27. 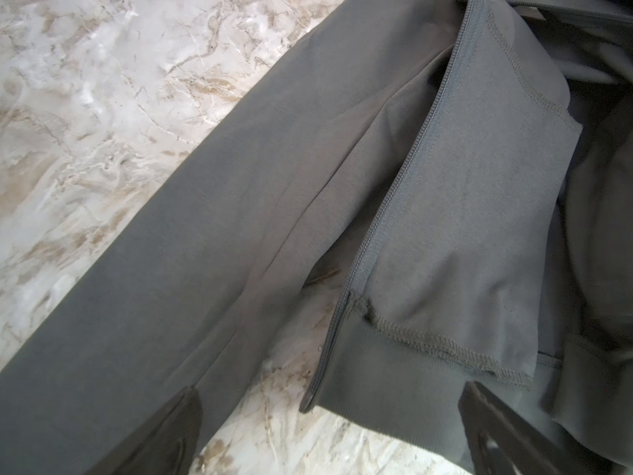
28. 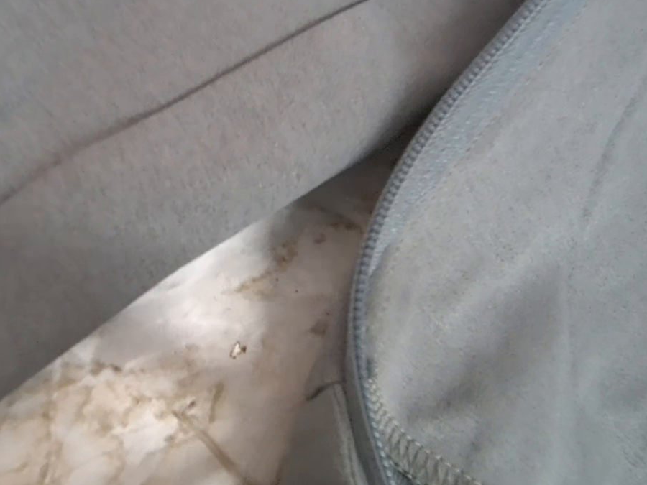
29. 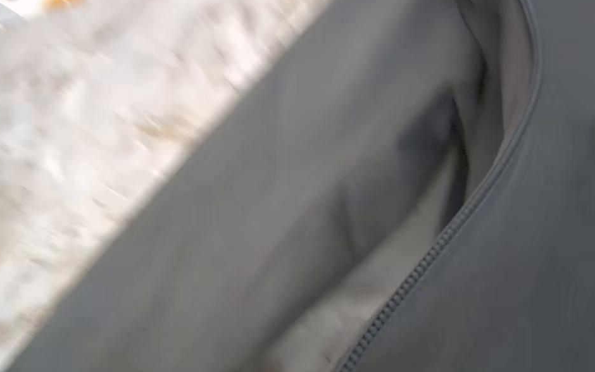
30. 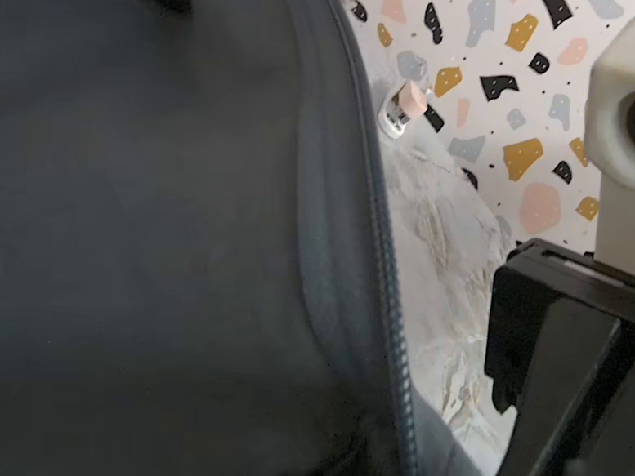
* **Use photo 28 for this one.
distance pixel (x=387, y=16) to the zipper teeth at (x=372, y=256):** 2.3in
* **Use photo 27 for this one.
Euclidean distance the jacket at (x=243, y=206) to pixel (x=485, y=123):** 6.9in
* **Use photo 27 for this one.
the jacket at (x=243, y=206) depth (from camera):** 8.2in
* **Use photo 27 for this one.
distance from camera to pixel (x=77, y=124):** 9.1in
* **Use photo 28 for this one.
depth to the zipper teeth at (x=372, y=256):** 4.5in
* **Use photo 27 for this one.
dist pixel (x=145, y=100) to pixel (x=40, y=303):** 6.6in
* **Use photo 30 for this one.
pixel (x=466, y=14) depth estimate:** 23.5in
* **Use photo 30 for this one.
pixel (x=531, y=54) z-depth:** 22.8in
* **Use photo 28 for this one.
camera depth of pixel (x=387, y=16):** 5.1in
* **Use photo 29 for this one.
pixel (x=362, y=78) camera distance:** 11.1in
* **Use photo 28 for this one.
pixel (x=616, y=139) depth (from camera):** 6.7in
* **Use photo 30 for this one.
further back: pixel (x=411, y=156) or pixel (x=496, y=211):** pixel (x=496, y=211)
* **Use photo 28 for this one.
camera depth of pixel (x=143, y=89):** 3.8in
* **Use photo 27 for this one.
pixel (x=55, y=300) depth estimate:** 7.1in
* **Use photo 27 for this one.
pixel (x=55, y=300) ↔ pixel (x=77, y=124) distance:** 5.4in
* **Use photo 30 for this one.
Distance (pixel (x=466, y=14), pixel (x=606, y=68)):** 21.6in
